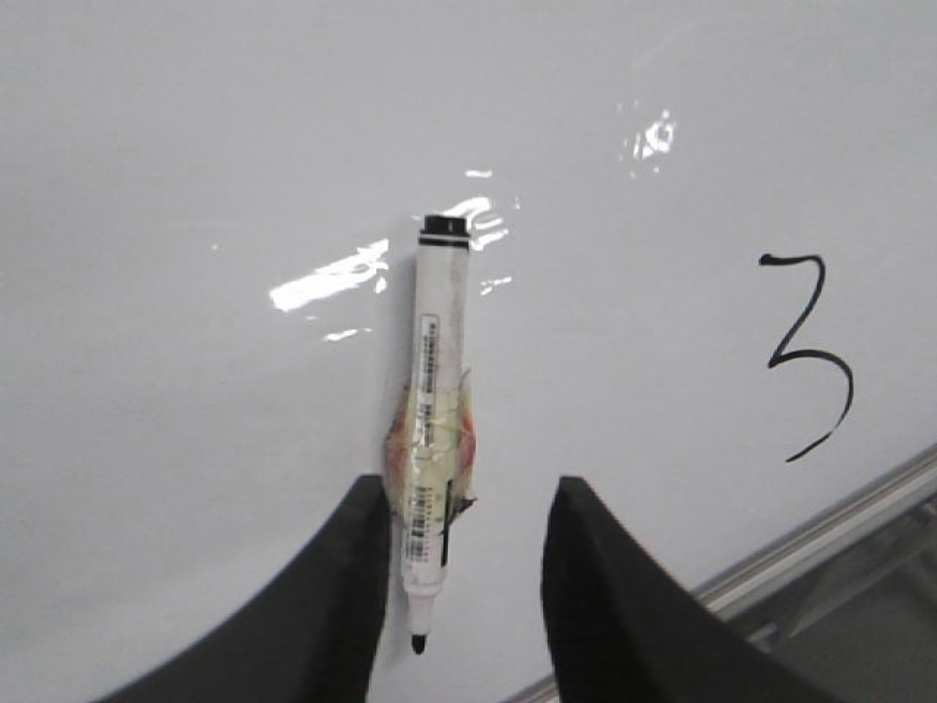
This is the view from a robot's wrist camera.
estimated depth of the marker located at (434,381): 214mm
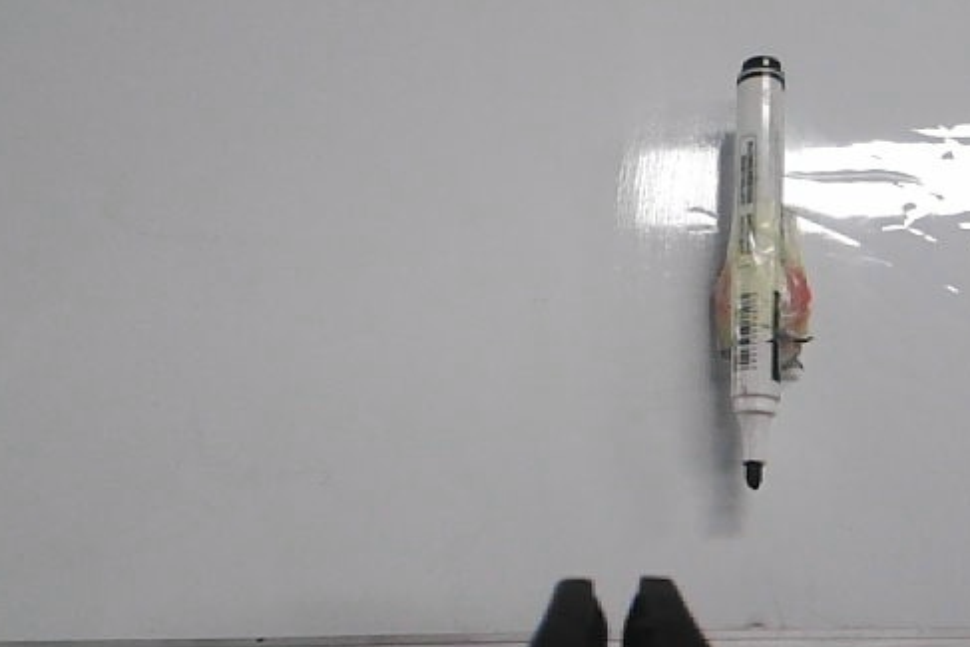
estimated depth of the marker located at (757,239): 295mm
